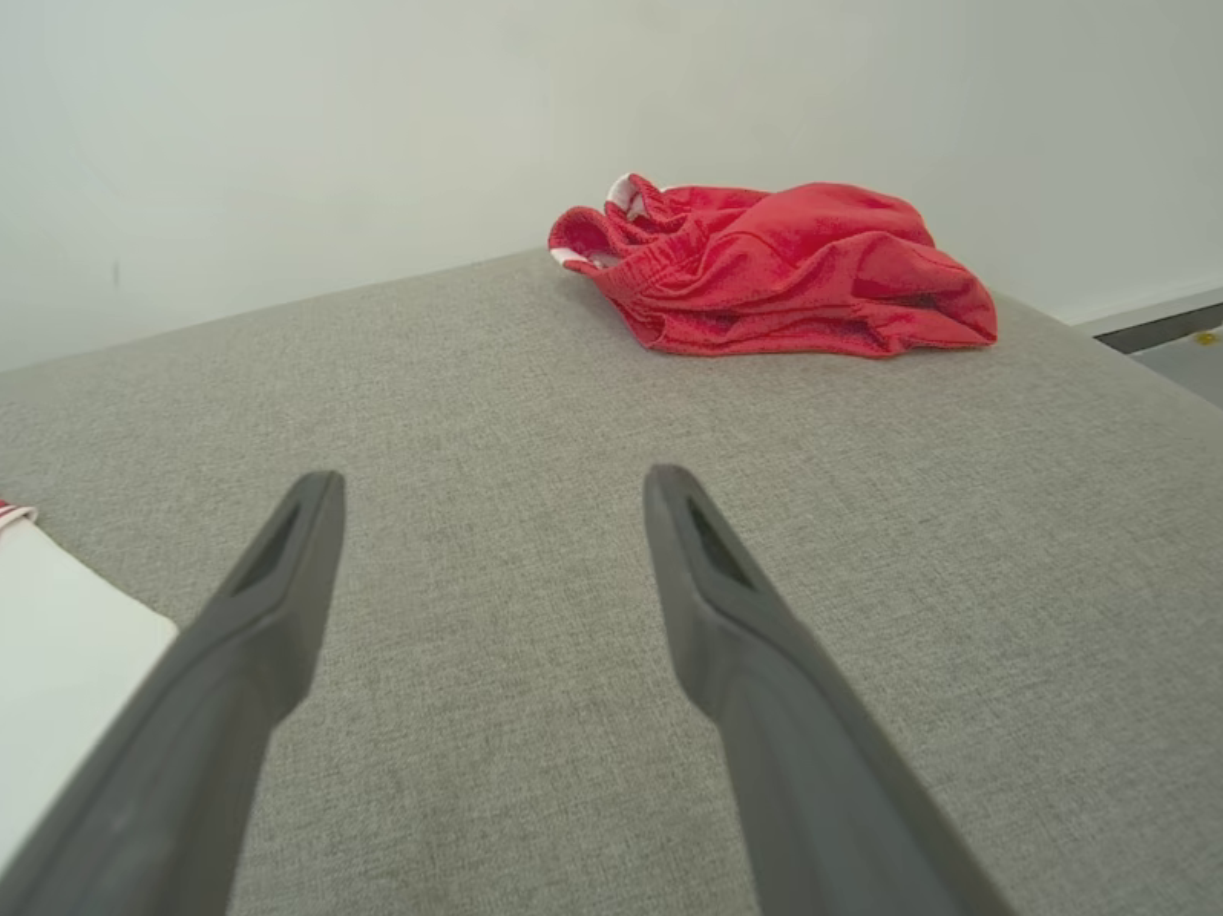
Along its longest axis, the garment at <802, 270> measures 19 centimetres.
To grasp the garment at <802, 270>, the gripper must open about 7 centimetres.
